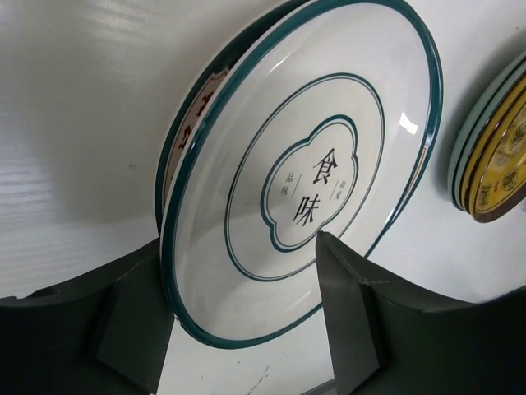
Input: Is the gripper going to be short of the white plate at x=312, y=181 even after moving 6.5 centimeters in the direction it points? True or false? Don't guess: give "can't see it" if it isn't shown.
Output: False.
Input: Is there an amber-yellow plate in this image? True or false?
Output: True.
